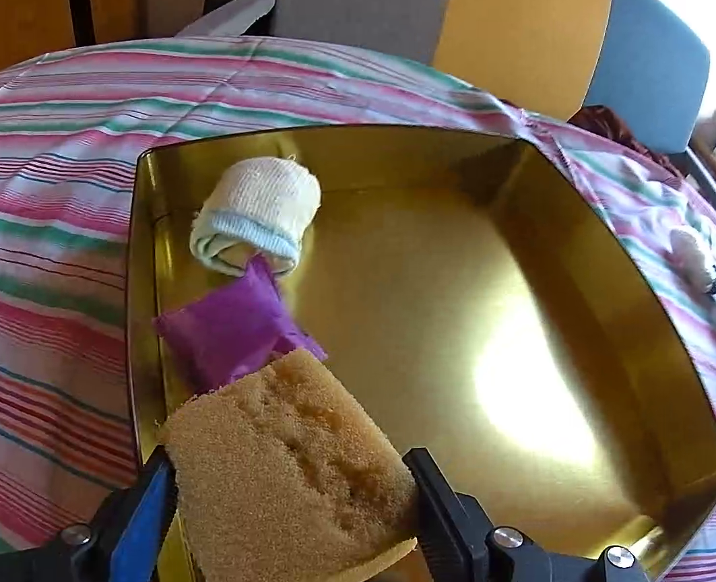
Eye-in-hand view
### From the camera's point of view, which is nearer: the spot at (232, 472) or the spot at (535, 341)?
The spot at (232, 472).

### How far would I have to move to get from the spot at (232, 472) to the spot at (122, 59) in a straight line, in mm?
Around 502 millimeters.

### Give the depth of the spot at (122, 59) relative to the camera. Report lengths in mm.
Around 384 millimeters.

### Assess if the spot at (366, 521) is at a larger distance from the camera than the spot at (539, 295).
No.

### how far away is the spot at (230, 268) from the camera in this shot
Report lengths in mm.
Around 205 millimeters.

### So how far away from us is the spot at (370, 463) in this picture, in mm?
Around 101 millimeters.

